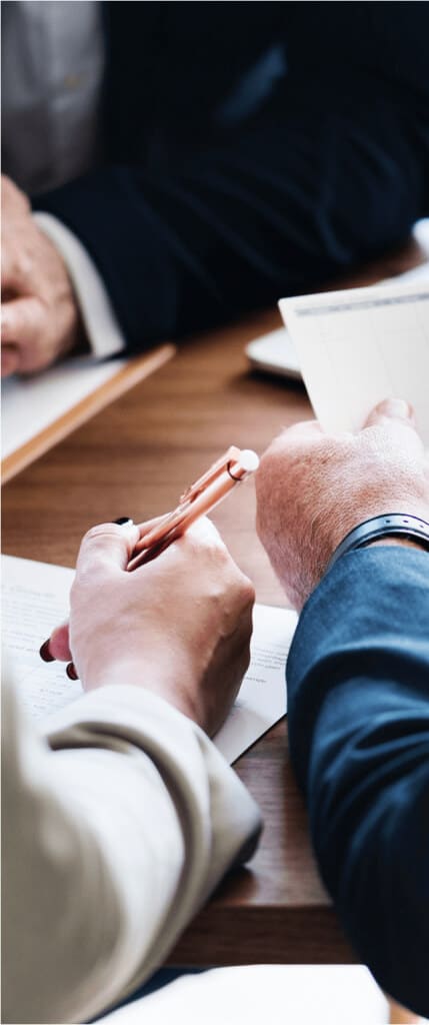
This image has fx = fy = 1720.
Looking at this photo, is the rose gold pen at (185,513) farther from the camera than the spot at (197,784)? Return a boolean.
True
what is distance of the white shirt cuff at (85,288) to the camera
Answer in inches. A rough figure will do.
42in.
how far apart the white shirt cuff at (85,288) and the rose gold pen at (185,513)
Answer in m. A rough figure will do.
0.37m.
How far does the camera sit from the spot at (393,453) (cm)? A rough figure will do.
76cm.
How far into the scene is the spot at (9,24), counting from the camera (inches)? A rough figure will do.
47in.
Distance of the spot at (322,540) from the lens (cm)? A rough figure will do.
72cm.
